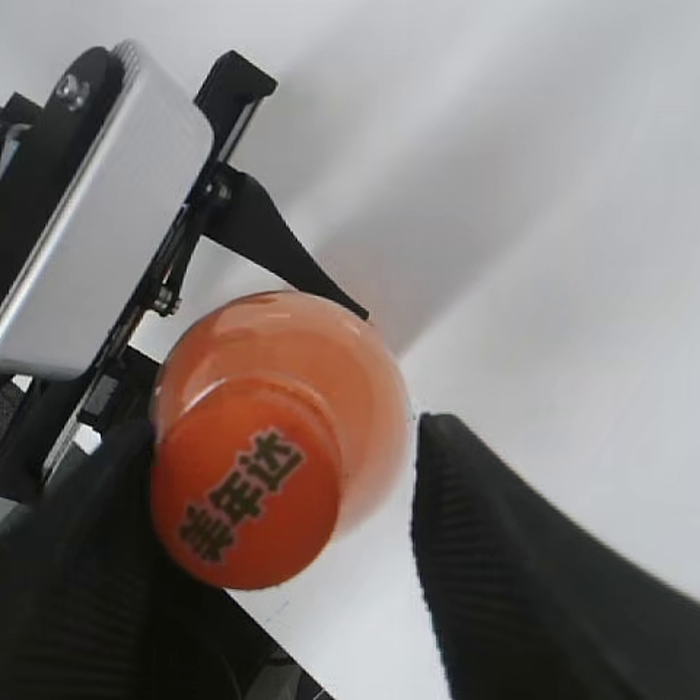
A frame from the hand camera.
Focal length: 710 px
**Question:** How close are the fingertips to the orange cap, distance-wise (cm)?
**Answer:** 1.6 cm.

**Question:** Please report the up or down distance, in the wrist camera image, between the gripper's pointing line and the bottle. I need it in cm.
**Answer:** Up 1.6 cm.

